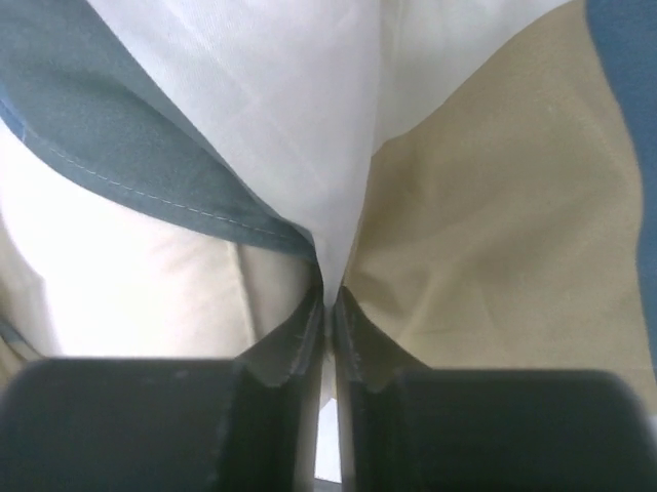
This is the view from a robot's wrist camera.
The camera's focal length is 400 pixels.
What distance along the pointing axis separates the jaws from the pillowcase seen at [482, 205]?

I'd say 20 mm.

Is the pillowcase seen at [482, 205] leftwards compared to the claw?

no

